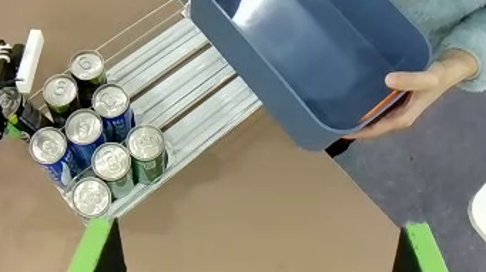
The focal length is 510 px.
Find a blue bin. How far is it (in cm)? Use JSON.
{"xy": [294, 14], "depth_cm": 71.7}
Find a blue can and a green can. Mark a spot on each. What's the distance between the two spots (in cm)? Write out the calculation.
Blue can: at (84, 134), depth ≈ 66.0 cm
Green can: at (144, 141), depth ≈ 67.1 cm
Difference across the image ≈ 8.1 cm
Depth difference = 67.1 - 66.0 = 1.1 cm
Distance = √(difference across the image² + depth difference²) = √(8.1² + 1.1²) = 8.2 cm
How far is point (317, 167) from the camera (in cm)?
83.9
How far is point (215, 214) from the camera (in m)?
0.783
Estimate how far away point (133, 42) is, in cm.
88.9
